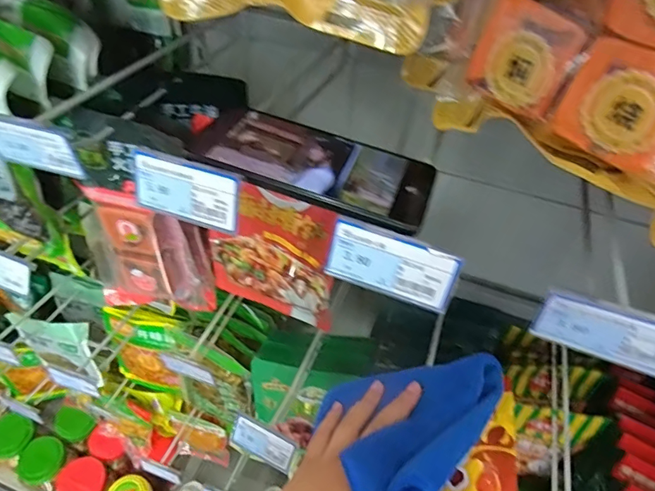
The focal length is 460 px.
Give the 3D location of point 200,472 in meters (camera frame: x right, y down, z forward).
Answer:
(-0.331, 0.592, 1.214)

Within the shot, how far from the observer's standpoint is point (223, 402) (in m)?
0.807

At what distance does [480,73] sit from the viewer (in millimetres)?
288

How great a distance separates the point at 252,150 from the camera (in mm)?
319

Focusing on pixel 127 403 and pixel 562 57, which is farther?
pixel 127 403

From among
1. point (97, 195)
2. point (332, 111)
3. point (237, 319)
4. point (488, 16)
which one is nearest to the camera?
point (488, 16)

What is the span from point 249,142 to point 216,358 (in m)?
0.464

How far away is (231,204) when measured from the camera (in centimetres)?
30.3

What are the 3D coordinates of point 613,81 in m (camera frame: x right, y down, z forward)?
(0.143, -0.082, 0.233)

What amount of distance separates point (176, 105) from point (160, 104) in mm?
16

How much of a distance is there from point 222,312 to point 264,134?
1.405 ft

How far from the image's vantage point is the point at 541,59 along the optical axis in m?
0.255

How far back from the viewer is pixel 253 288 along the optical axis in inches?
21.85

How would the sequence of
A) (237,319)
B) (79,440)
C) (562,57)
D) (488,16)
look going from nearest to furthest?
1. (562,57)
2. (488,16)
3. (237,319)
4. (79,440)

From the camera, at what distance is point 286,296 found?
530mm

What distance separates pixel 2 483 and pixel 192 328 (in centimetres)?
86.1

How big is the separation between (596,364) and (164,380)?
0.764m

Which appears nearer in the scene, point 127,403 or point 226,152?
point 226,152

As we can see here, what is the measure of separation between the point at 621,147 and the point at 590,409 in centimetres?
63.5

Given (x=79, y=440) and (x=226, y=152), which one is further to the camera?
(x=79, y=440)

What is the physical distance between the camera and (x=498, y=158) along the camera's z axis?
25.60 inches

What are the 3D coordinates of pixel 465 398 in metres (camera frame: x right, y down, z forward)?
(0.096, 0.108, 0.326)

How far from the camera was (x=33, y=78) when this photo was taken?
454 mm
